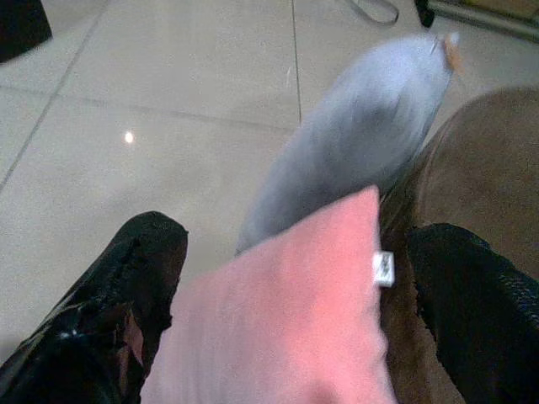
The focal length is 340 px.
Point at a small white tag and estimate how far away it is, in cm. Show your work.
Location: (383, 268)
Opposite edges: (382, 250), (385, 287)
Span in the image = √((385 - 382)² + (287 - 250)²) = 37 px
True span ≈ 3.2 cm
Distance from the camera = focal length × true span / span in the image = 340 × 3.2 / 37 = 29.4 cm
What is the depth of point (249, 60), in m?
0.938
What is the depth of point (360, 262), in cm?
27.7
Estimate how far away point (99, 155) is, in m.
0.711
